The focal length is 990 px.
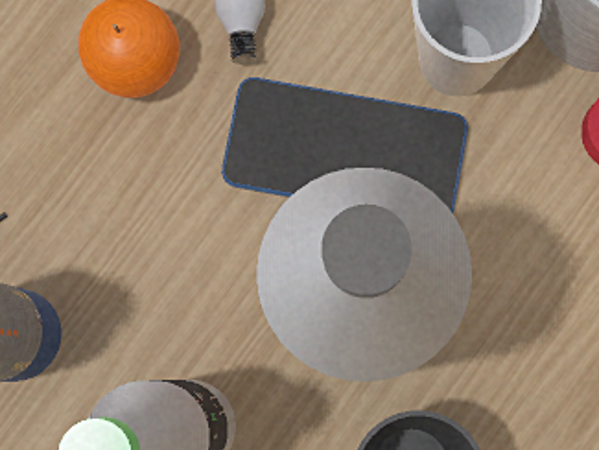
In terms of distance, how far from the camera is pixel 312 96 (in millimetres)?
649

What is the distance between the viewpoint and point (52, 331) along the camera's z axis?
2.046ft

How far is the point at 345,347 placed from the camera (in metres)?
0.378

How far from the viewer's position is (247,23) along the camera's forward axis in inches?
25.23

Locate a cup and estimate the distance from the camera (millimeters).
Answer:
[472,11], 635 millimeters

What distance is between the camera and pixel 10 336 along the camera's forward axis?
0.548m
